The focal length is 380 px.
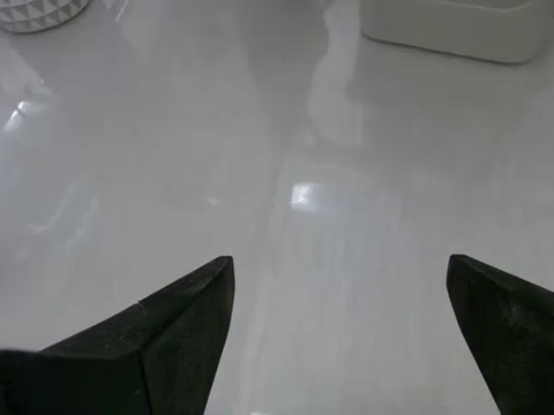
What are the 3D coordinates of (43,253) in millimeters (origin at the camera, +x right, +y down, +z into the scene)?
(-193, 38, 326)

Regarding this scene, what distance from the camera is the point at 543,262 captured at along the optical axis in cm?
25.4

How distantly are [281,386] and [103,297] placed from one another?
153 mm

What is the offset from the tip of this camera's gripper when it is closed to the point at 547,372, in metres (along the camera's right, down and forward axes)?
(0.030, 0.010, -0.044)

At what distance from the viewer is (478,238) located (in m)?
0.271

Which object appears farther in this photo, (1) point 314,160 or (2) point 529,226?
(1) point 314,160

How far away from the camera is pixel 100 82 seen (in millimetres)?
421

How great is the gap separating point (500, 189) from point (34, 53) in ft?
1.716

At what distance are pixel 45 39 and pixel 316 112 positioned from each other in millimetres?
354

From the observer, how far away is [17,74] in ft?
1.469

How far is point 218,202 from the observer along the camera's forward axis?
324 mm

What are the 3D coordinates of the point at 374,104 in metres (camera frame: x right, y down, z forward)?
(0.094, -0.099, 0.351)

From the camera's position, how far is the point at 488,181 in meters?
0.293

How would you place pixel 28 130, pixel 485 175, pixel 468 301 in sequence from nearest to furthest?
pixel 468 301 < pixel 485 175 < pixel 28 130

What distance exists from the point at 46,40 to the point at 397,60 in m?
0.413

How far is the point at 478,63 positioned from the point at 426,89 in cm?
6.5

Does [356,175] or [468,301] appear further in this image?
[356,175]

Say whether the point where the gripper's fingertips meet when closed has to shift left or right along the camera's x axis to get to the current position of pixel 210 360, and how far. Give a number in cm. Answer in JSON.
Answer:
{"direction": "left", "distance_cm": 3.5}

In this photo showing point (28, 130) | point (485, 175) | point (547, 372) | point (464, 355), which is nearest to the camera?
point (547, 372)

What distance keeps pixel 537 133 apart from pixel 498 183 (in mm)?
69

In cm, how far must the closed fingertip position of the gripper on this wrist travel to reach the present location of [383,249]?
18.3

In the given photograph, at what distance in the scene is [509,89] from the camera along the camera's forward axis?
33.6 cm

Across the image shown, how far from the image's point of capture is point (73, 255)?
12.60 inches

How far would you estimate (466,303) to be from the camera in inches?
3.54

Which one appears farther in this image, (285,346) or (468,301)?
(285,346)

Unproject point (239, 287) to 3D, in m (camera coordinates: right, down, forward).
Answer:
(-0.027, 0.060, 0.283)

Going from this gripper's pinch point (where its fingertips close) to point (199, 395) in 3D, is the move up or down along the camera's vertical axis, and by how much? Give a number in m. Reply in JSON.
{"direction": "down", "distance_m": 0.021}
